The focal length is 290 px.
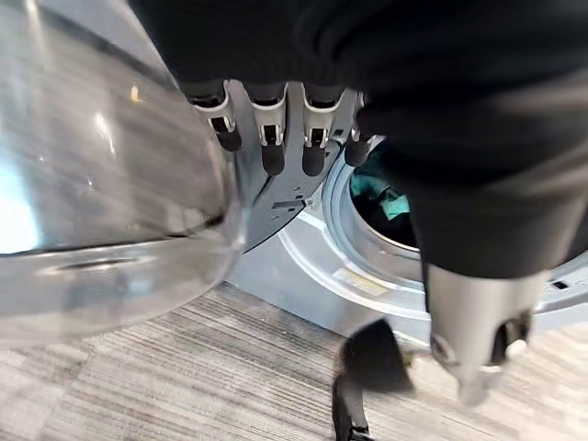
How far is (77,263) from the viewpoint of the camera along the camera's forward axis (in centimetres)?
19.0

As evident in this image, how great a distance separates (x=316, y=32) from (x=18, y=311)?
0.238m

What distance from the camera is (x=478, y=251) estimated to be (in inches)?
2.54

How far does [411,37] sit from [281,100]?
0.080 metres

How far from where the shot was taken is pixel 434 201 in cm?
6.4

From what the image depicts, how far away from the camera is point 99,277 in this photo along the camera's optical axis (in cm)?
19.9

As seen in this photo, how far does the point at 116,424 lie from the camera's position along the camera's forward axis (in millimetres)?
437

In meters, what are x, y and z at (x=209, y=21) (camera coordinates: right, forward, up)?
(-0.020, 0.064, 0.048)

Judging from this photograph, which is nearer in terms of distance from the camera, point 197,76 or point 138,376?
point 197,76

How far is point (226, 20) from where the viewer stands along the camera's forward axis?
6.3 centimetres

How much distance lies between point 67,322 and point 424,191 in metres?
0.243

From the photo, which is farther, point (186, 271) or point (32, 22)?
point (186, 271)

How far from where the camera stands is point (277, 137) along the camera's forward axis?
5.63 inches

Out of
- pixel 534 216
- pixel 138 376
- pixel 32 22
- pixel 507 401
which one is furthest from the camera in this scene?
pixel 507 401

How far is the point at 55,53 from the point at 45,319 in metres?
0.167

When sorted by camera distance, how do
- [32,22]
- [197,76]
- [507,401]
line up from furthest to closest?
1. [507,401]
2. [32,22]
3. [197,76]

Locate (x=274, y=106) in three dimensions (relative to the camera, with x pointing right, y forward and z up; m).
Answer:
(-0.011, 0.120, 0.054)

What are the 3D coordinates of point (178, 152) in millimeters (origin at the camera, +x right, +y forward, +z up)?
(-88, 208, 61)

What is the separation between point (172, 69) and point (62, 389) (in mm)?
553

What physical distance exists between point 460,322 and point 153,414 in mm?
539

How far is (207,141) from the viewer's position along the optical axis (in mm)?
207

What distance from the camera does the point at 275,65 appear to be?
0.239 feet

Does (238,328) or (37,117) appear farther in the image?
(238,328)
